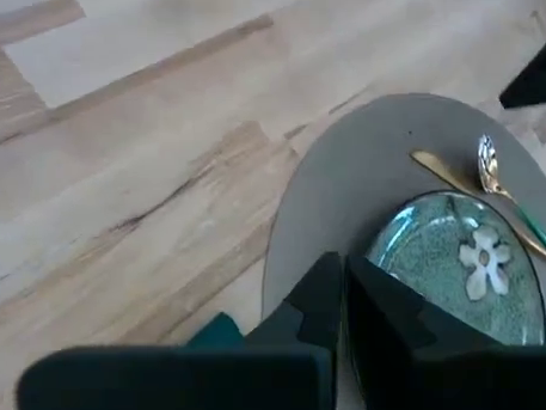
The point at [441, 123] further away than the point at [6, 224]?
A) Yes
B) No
A
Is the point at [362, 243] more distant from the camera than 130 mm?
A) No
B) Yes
B
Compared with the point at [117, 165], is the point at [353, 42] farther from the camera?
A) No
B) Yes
B
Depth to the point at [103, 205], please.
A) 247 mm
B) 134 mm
A
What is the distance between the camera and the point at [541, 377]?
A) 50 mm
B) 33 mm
B
